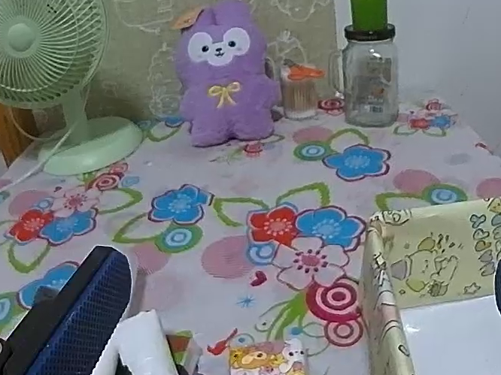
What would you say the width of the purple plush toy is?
approximately 12.5 cm

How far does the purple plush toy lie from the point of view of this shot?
approximately 63.1 cm

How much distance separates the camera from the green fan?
approximately 46.8 cm

